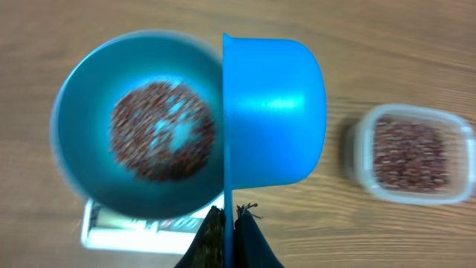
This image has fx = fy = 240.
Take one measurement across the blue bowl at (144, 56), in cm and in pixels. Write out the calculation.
Actual span ≈ 16.1 cm
Opposite edges: (136, 32), (136, 217)
Span in the image = 217 - 32 = 185 px
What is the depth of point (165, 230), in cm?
28.2
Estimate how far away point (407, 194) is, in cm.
28.9
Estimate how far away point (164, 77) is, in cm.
27.1
